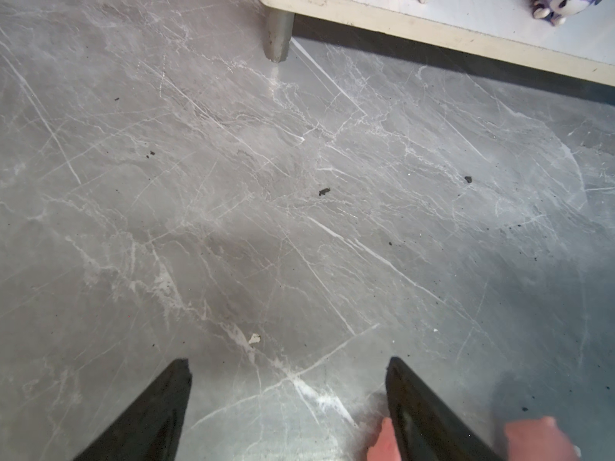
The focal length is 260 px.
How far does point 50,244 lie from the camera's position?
0.507ft

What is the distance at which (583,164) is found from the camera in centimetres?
29.8

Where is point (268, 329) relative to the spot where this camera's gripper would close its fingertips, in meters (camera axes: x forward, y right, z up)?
(0.081, -0.019, -0.014)

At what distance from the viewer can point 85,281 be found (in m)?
0.15

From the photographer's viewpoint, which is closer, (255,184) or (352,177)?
(255,184)

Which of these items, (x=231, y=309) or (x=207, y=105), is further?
(x=207, y=105)

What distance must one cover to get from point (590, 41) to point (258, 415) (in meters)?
0.39

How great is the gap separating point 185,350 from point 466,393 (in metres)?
0.20

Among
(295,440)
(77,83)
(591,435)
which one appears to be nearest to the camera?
(295,440)

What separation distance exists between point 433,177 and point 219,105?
0.20 metres

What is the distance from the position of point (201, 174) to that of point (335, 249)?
11.6cm

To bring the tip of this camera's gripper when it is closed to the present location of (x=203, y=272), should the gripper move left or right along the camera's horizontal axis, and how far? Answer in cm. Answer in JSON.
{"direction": "left", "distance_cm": 6.4}

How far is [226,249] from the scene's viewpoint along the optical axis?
0.597ft

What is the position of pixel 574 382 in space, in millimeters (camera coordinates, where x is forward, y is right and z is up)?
(224, 209, -112)

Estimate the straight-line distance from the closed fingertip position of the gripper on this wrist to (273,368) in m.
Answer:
0.09

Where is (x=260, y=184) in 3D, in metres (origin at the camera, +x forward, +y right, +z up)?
(0.201, -0.038, 0.034)

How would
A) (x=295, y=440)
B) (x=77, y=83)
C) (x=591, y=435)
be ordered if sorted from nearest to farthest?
1. (x=295, y=440)
2. (x=77, y=83)
3. (x=591, y=435)

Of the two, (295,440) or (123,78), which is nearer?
(295,440)

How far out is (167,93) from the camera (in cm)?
20.2

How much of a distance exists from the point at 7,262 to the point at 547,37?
42.7 centimetres

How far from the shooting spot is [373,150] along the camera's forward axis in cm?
23.6

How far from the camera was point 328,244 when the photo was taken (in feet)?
0.67

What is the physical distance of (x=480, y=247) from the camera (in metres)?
0.24

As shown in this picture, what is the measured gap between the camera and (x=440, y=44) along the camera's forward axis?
21.5cm

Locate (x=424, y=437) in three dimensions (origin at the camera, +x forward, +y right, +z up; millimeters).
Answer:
(73, 31, -52)

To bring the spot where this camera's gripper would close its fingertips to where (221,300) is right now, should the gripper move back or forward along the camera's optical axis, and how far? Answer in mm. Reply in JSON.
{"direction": "forward", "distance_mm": 78}

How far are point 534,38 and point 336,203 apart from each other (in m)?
0.20
